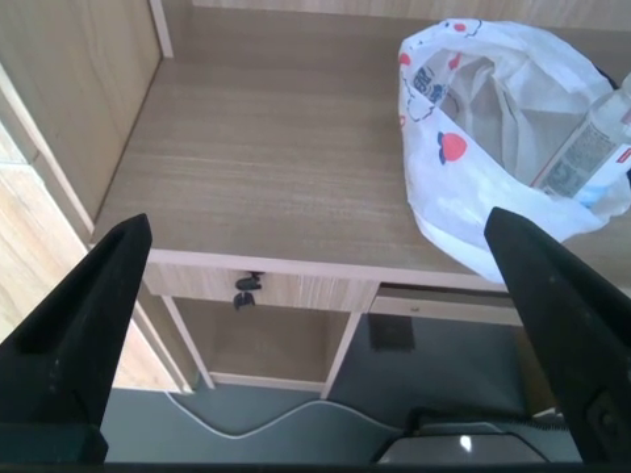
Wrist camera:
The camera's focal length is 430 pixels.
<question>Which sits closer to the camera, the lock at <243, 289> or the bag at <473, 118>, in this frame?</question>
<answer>The lock</answer>
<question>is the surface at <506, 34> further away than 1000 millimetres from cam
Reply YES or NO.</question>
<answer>NO</answer>
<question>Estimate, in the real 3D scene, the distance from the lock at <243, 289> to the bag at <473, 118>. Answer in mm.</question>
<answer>374 millimetres</answer>
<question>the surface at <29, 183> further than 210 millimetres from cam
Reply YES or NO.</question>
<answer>YES</answer>
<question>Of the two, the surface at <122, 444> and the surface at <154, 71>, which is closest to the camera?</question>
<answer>The surface at <154, 71></answer>
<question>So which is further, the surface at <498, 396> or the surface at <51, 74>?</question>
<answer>The surface at <498, 396></answer>
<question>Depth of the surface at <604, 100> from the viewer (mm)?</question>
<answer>382 millimetres</answer>
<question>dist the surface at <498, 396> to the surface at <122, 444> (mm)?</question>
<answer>908 millimetres</answer>
